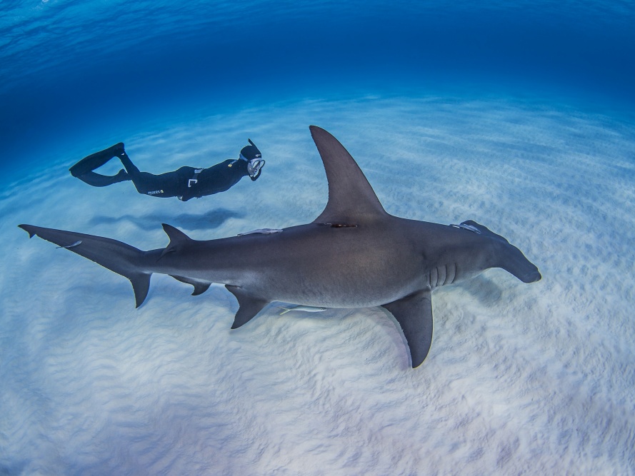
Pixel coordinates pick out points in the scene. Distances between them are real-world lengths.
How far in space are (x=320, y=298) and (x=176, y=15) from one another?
136 ft

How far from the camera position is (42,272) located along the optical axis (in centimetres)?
545

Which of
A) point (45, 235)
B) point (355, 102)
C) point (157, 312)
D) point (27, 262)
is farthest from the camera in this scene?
point (355, 102)

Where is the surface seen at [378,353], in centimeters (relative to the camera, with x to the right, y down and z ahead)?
(57, 108, 299)

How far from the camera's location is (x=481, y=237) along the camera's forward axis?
3012 millimetres

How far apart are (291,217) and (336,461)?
13.0 feet

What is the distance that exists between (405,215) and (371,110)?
10580mm

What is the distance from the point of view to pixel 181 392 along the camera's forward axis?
2952mm

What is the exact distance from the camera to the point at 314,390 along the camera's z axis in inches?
110

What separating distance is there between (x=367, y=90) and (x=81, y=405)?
2367 cm

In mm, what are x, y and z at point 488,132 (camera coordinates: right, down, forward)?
(5131, -3185, 9675)

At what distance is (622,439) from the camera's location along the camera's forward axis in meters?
2.22

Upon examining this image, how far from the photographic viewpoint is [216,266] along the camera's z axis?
289 centimetres

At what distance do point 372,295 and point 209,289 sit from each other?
2.32 meters

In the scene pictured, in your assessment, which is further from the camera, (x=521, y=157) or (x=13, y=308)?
(x=521, y=157)

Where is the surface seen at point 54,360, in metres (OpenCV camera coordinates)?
(-3.11, 1.45, 3.70)

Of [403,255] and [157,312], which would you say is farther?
[157,312]

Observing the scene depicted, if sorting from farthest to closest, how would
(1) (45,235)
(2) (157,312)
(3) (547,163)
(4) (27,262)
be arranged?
(3) (547,163), (4) (27,262), (2) (157,312), (1) (45,235)

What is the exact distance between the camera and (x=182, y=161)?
32.9 ft

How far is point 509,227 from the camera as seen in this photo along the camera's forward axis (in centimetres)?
458

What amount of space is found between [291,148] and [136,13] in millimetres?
31870

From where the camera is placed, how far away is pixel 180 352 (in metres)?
3.38

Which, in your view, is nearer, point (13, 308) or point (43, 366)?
point (43, 366)
